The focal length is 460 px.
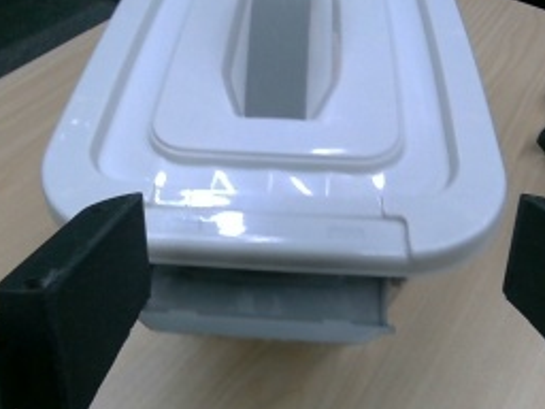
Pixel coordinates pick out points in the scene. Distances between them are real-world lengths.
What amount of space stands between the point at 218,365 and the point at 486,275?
17.0cm

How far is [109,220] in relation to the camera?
8.2cm

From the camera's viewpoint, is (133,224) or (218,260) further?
(218,260)

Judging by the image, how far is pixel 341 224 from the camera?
0.147m

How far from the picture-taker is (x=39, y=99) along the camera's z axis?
1.288 feet

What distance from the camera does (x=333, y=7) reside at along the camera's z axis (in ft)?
0.730

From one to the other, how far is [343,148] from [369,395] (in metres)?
0.144

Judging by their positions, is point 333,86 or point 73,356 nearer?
point 73,356

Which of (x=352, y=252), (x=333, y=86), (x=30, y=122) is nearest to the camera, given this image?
(x=352, y=252)

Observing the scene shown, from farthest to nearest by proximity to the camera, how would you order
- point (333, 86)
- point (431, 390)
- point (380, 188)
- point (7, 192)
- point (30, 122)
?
point (30, 122) → point (7, 192) → point (431, 390) → point (333, 86) → point (380, 188)

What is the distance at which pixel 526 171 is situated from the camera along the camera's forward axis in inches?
13.13

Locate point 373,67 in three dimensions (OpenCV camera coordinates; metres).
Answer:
(0.044, -0.060, 0.197)

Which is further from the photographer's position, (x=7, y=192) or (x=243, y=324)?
(x=7, y=192)

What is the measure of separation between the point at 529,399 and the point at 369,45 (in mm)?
199

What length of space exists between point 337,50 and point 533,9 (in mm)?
381

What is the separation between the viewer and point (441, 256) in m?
0.143

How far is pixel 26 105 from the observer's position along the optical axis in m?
0.388

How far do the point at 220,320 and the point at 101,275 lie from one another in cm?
8.8

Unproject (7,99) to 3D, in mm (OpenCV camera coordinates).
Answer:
(-226, -90, 394)

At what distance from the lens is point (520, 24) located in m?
0.448

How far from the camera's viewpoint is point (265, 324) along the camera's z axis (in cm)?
15.8

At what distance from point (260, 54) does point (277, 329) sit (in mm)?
102

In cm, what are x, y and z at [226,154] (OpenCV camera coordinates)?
(-1.7, -1.8, 16.9)
